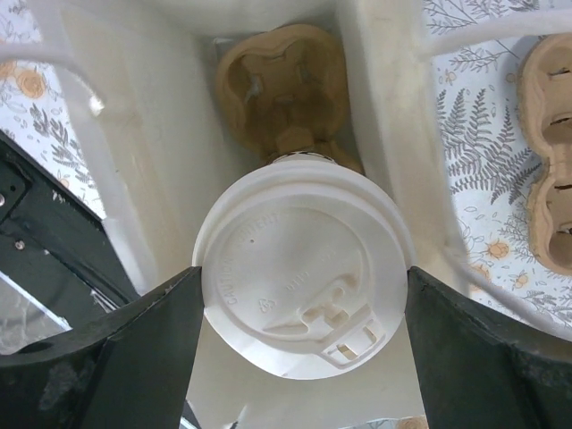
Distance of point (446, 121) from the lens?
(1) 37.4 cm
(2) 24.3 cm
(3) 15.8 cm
(1)
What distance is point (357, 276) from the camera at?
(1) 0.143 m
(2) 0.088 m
(1)
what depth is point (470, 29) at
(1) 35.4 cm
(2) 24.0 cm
(1)
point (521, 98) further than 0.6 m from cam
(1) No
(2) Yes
(1)
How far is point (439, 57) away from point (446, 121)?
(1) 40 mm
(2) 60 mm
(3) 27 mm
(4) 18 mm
(2)
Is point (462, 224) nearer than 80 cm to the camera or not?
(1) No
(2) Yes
(2)
